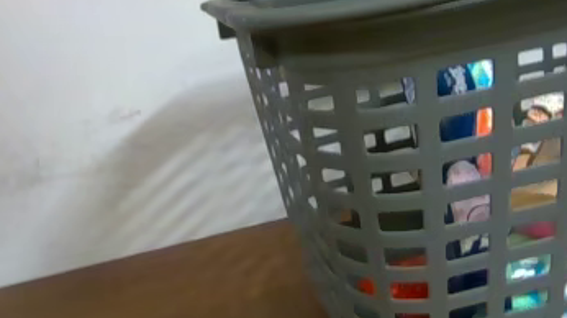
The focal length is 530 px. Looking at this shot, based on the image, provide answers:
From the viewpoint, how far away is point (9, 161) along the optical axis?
0.57m

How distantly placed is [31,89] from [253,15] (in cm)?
40.6

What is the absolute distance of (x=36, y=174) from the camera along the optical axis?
578mm

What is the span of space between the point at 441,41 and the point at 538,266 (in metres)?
0.16

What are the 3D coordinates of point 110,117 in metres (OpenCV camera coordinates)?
(-0.192, -0.046, 0.580)

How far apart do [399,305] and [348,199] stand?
0.237 ft

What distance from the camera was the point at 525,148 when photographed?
259 millimetres

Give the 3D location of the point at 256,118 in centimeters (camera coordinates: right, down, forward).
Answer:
(-3.3, -4.6, 61.7)

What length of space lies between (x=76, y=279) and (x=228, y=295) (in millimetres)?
200

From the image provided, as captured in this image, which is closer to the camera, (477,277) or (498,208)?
(498,208)

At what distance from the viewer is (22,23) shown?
534mm

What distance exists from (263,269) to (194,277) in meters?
0.07

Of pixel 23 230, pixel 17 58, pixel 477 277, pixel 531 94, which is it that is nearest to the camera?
pixel 531 94

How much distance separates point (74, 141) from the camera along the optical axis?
1.895 feet

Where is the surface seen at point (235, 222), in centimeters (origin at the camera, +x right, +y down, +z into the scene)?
(-6.0, 7.8, 64.8)

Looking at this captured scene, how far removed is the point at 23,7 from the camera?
53.1cm

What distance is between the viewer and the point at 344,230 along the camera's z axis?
0.29 m

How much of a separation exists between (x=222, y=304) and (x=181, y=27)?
294 millimetres

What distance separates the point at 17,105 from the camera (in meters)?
0.55

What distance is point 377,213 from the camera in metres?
0.27

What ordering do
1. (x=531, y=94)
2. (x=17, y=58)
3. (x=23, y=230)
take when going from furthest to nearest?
(x=23, y=230)
(x=17, y=58)
(x=531, y=94)

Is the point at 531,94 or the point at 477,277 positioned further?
the point at 477,277

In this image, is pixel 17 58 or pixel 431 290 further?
pixel 17 58
